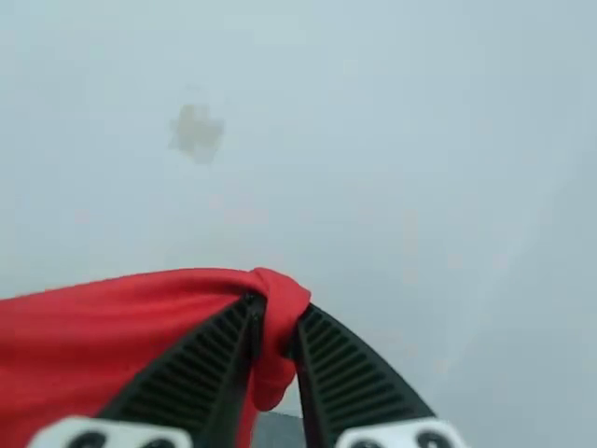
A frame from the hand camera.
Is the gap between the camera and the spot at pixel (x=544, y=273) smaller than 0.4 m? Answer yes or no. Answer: No
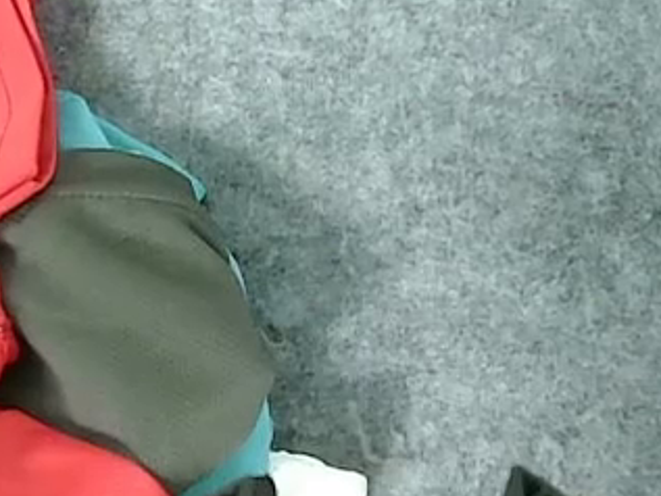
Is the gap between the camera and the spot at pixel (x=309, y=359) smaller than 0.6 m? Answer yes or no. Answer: Yes
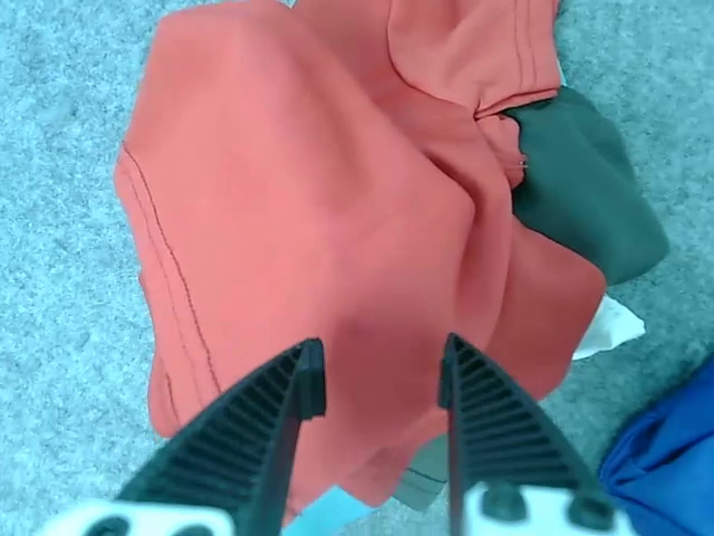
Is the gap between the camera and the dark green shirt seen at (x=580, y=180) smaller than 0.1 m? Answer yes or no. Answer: No
